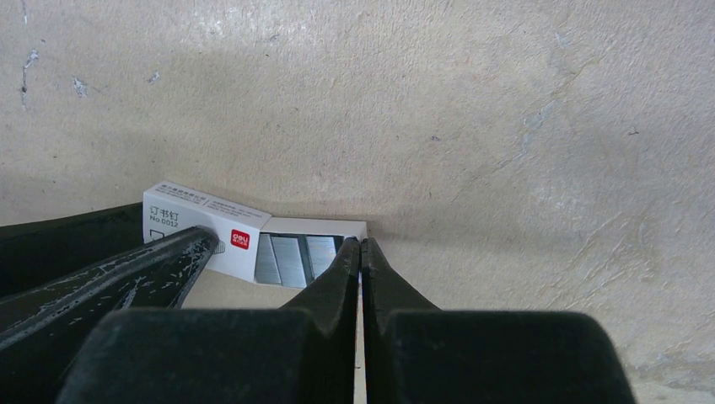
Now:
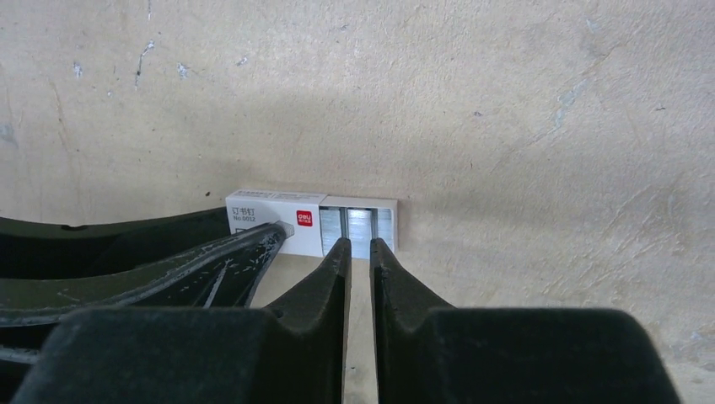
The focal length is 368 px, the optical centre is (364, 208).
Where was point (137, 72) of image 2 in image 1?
[22, 89]
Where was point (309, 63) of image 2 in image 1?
[235, 80]
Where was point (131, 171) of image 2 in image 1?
[35, 204]
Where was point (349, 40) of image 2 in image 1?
[281, 53]
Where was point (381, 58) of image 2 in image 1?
[321, 75]
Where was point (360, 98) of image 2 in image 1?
[299, 121]
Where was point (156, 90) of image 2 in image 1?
[51, 110]
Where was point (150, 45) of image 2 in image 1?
[33, 55]
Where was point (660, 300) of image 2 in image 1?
[628, 325]
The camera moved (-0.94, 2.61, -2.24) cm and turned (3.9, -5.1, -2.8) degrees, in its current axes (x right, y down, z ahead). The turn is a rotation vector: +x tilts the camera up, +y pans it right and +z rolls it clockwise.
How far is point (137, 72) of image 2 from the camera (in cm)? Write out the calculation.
Same point in image 1: (22, 89)
Lens distortion: small
Without the rotation = (22, 89) rotated by (-3.9, 5.1, 2.8) degrees = (89, 109)
Parallax in x = 89 − 137 = -48 px
Pixels from centre = 89 − 364 = -275 px
Depth = (focal length × move right − pixels from centre × move ahead) ÷ parallax = (368 × (-0.94) − (-275) × (-2.24)) ÷ (-48) = (-345.92 − 616) ÷ (-48) = -961.92 ÷ (-48) = 20.0 cm
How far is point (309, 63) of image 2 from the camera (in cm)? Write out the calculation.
Same point in image 1: (235, 80)
Lens distortion: small
Without the rotation = (235, 80) rotated by (-3.9, 5.1, 2.8) degrees = (278, 105)
Parallax in y = 105 − 63 = 42 px
Pixels from centre = 105 − 208 = -103 px
Depth = (focal length × move down − pixels from centre × move ahead) ÷ parallax = (368 × 2.61 − (-103) × (-2.24)) ÷ 42 = (960.48 − 230.72) ÷ 42 = 729.76 ÷ 42 = 17.4 cm
